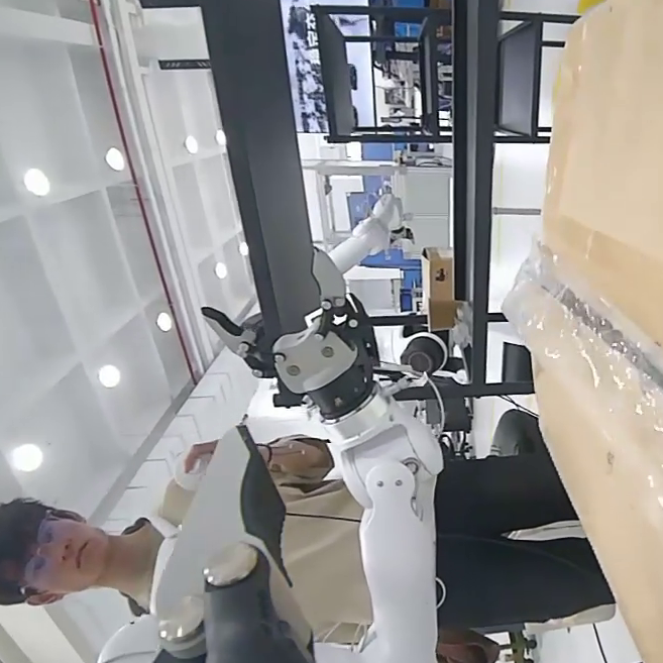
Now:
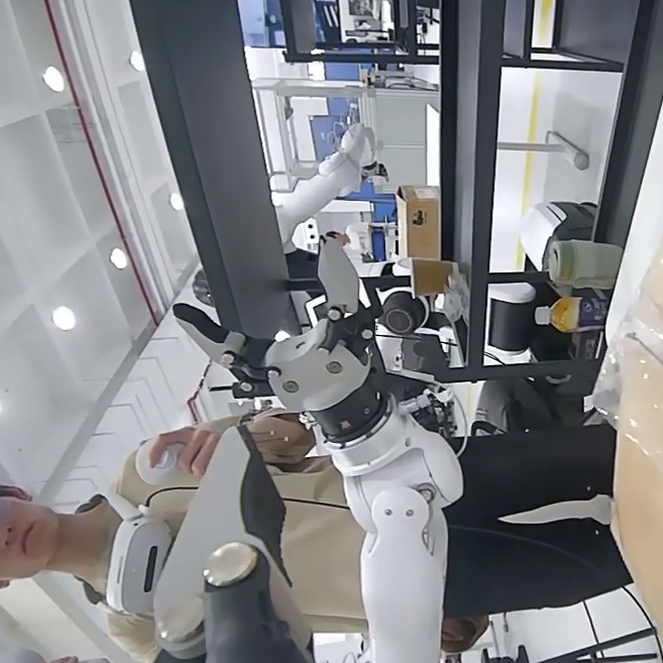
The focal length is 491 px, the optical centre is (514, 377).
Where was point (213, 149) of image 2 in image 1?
[269, 204]
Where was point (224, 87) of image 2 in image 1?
[279, 158]
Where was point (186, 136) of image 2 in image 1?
[251, 193]
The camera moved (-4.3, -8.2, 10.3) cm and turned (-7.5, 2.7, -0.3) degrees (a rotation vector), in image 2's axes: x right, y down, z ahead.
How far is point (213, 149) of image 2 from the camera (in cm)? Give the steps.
In image 1: (269, 204)
Lens distortion: too large to triangulate
Depth by eye ~ 55.8 cm
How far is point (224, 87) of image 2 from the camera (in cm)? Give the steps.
In image 1: (279, 158)
Lens distortion: too large to triangulate
Depth by eye ~ 59.9 cm
